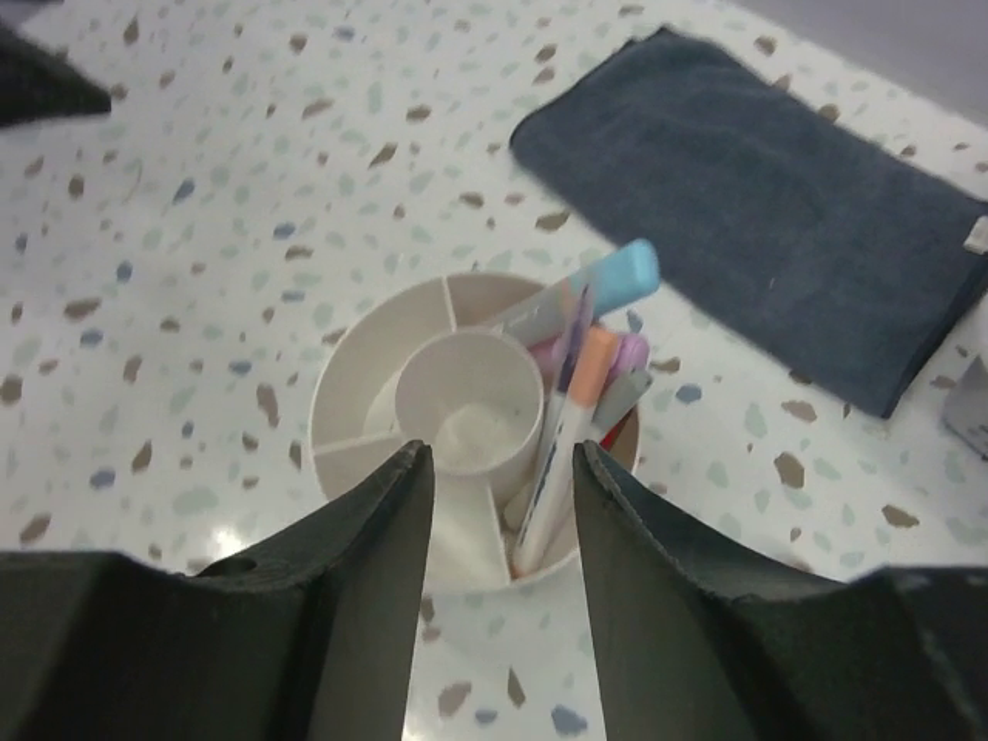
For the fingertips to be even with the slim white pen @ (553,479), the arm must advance 4.8 cm.
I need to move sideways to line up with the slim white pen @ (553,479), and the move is 2.1 cm to the right.
